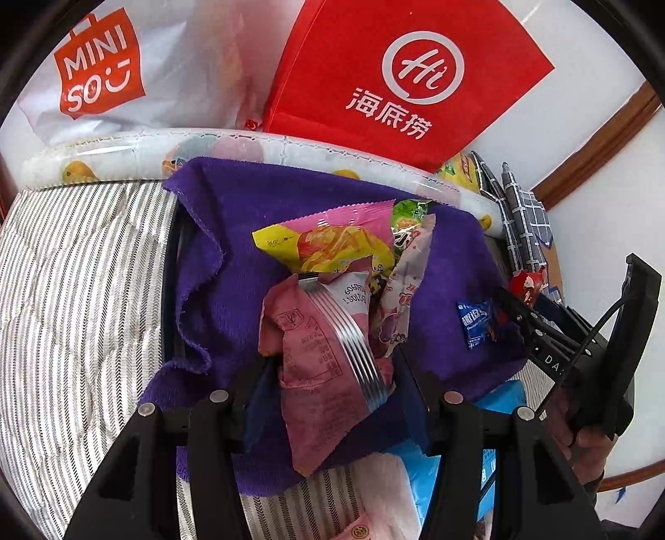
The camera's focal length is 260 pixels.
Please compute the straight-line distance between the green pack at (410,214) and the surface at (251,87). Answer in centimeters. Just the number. 21.5
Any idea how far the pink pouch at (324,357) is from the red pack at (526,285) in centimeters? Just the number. 18.8
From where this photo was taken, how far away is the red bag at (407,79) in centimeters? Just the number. 17.8
